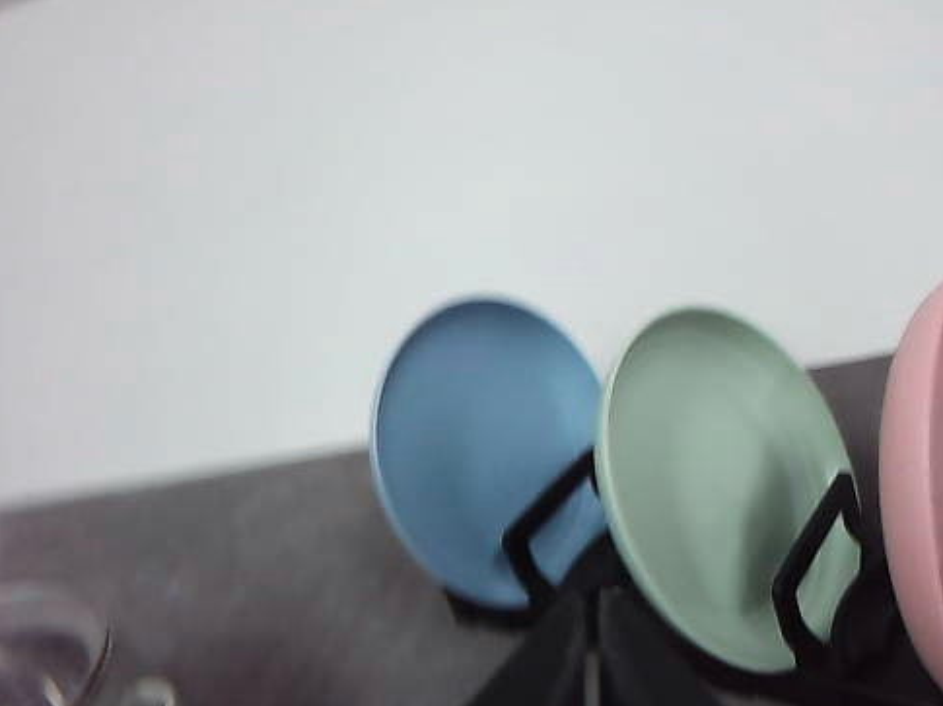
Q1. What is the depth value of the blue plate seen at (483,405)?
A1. 57.8 cm.

